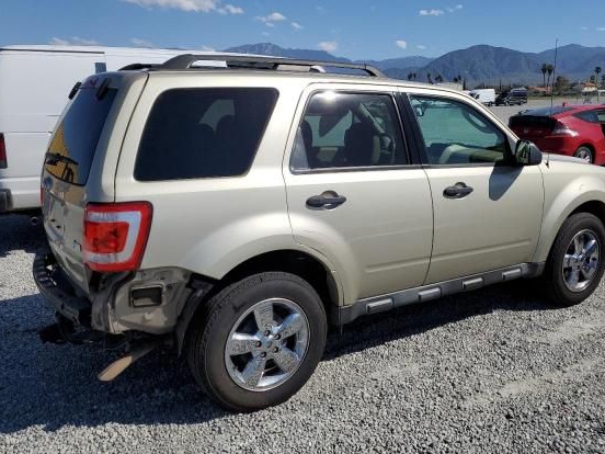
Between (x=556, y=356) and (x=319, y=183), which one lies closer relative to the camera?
(x=319, y=183)

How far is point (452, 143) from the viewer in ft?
13.8

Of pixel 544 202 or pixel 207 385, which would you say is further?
pixel 544 202

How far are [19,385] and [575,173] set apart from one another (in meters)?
4.34

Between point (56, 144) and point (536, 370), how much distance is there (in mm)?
3397

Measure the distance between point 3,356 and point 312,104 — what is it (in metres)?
2.78

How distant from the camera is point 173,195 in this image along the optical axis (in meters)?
2.86

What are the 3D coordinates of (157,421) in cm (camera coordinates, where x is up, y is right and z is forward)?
(-109, -82, 323)

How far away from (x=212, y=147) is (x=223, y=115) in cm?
19

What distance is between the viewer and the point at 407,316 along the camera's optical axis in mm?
4658

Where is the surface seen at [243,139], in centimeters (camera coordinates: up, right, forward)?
(48, -32, 313)

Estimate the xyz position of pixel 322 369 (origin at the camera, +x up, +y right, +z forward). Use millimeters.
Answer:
(-944, 136, 3793)

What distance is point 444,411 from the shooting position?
324 cm

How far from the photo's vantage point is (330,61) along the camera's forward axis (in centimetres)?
394

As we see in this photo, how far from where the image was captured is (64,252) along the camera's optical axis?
3.28m

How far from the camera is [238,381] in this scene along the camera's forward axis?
3165 millimetres

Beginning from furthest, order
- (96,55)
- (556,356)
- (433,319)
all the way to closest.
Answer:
(96,55) → (433,319) → (556,356)

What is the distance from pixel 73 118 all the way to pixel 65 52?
3.71 meters

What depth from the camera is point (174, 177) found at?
291 cm

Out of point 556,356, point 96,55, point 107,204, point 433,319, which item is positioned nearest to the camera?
point 107,204

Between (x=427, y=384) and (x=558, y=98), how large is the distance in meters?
77.9

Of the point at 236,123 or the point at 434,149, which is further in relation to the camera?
the point at 434,149

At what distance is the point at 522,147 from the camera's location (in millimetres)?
4095
